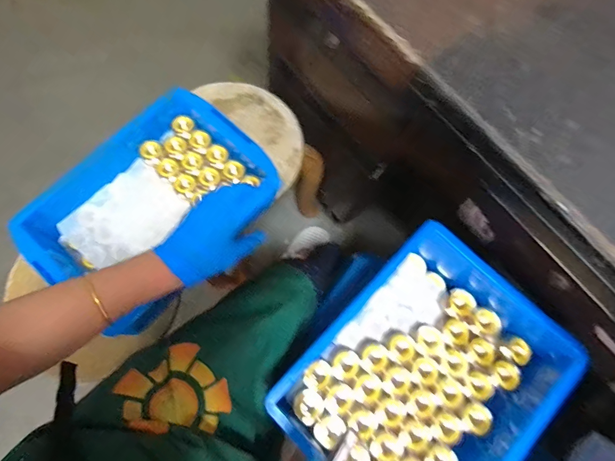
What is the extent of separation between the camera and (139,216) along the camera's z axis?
0.602 meters

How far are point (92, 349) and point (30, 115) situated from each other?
1077mm

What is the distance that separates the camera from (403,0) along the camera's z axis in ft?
1.329

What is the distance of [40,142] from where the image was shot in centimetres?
123.6

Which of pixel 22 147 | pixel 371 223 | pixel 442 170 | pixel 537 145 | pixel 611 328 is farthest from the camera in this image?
pixel 22 147

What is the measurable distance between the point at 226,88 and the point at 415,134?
0.443 meters

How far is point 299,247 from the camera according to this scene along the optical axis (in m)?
1.050

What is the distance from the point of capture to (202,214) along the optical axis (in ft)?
1.345

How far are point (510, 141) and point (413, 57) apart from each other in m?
0.123

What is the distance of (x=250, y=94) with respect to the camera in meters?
0.729

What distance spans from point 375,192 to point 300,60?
1.239 feet

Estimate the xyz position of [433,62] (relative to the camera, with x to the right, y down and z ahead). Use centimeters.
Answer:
(12.2, -16.7, 38.2)

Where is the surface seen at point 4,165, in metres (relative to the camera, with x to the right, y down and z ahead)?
(-1.092, -0.232, 1.235)

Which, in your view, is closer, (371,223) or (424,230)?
(424,230)

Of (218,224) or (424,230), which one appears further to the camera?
(424,230)

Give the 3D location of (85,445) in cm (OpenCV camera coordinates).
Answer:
(-22.9, 22.3, 36.2)

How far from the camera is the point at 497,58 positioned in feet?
1.276

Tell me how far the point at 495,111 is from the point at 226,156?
15.79 inches

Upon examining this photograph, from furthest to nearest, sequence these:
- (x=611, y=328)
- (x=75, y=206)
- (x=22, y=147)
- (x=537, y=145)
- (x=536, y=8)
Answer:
(x=22, y=147)
(x=75, y=206)
(x=611, y=328)
(x=536, y=8)
(x=537, y=145)

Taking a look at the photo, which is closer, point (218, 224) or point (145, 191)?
point (218, 224)

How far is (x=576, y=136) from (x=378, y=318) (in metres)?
0.341

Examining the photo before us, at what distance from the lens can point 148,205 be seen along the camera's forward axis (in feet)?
2.001

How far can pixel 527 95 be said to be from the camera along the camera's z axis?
0.376 m
